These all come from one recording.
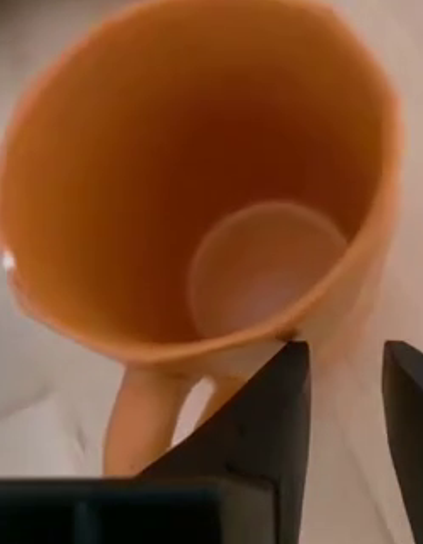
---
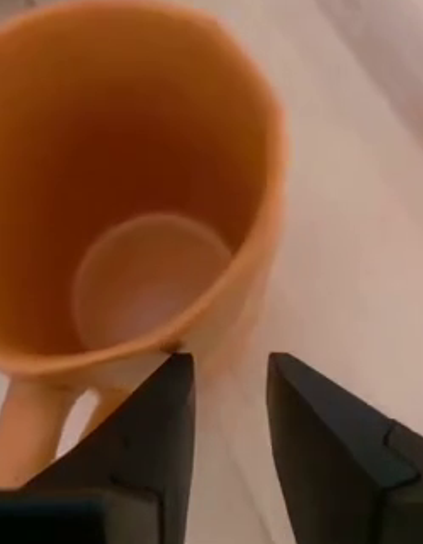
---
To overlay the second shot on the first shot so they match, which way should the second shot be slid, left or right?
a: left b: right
b
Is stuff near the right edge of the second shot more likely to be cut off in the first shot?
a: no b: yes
b
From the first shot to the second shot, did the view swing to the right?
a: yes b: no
a
